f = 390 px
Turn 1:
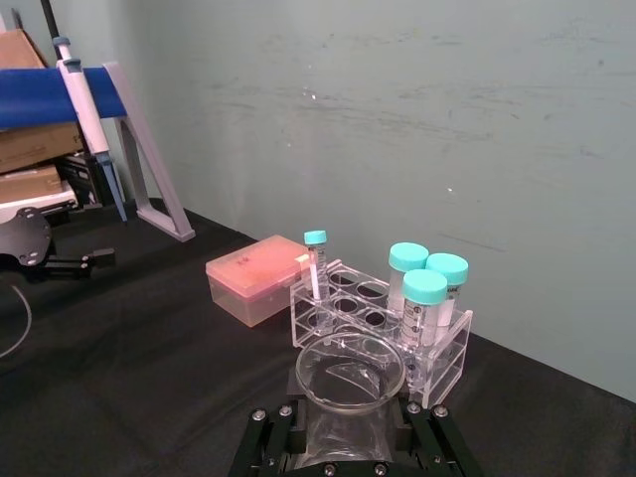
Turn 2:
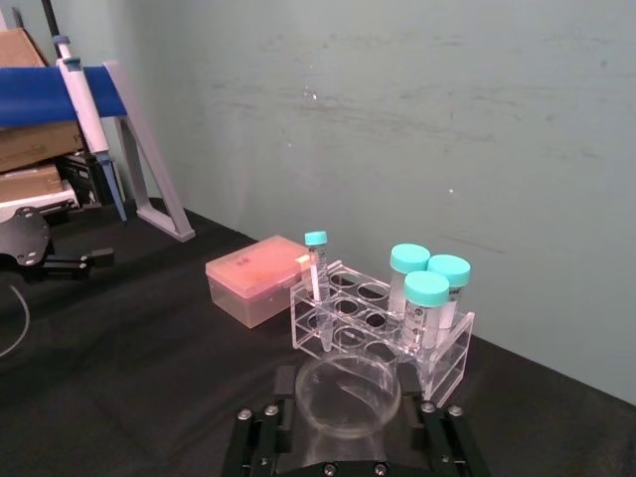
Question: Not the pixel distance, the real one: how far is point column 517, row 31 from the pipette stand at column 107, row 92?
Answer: Around 58.7 cm, point to point.

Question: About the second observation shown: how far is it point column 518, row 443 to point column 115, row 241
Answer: I'd say 63.2 cm.

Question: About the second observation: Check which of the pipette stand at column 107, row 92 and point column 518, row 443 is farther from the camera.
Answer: The pipette stand at column 107, row 92 is the farther one.

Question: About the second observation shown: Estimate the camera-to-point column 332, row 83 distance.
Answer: 79.3 cm from the camera.

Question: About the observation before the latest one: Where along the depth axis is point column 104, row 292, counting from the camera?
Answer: It's roughly 52.6 cm from the lens.

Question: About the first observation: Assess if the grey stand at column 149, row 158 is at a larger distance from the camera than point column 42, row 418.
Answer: Yes.

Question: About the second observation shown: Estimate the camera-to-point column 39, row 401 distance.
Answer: Looks like 36.1 cm.

